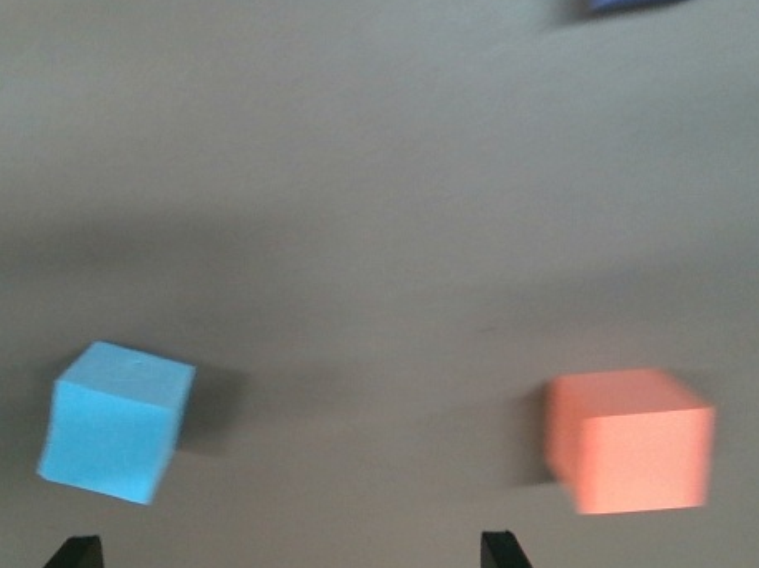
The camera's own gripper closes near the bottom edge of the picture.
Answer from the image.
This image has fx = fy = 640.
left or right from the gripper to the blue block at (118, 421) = left
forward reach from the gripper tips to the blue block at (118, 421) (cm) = 16
